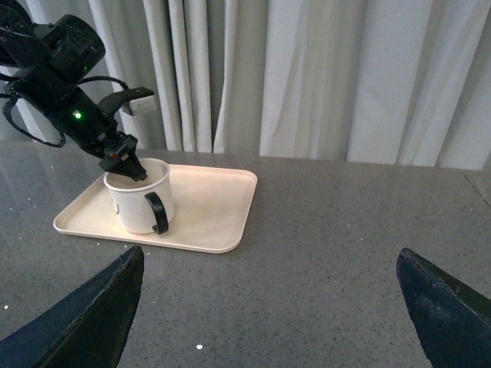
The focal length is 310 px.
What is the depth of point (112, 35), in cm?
58.5
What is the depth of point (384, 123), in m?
0.581
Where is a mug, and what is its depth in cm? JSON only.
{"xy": [143, 205], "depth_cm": 42.4}
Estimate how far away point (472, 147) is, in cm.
58.4
